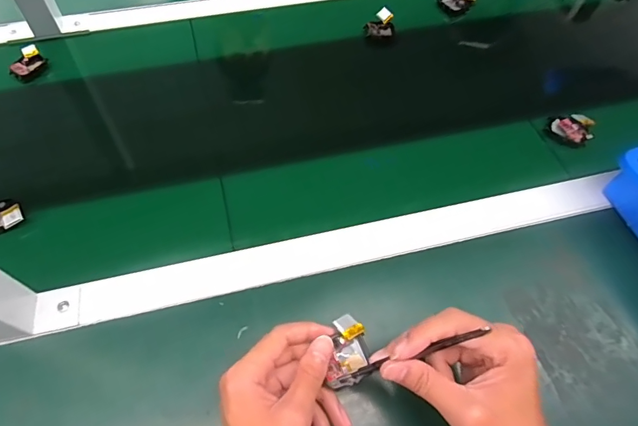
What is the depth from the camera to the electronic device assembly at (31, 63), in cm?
57.3
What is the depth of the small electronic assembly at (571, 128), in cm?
51.8
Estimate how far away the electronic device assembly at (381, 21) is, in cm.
61.9
